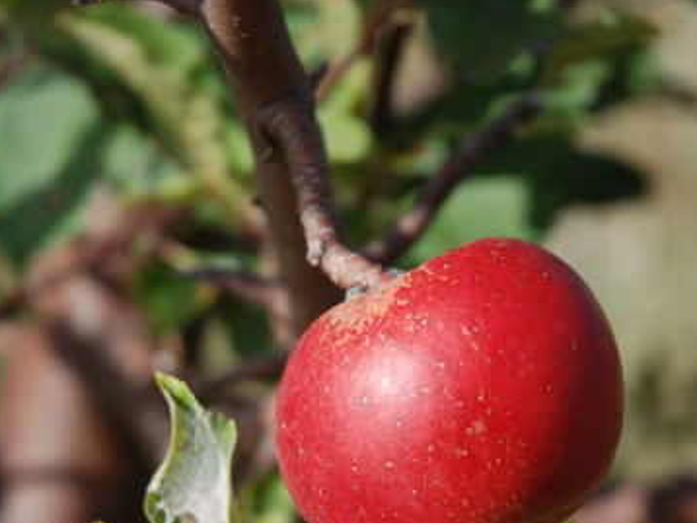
Operator: Depth to the red apple located at (452, 413), please. Reply in plain English.
Robot: It's roughly 0.364 m from the lens.
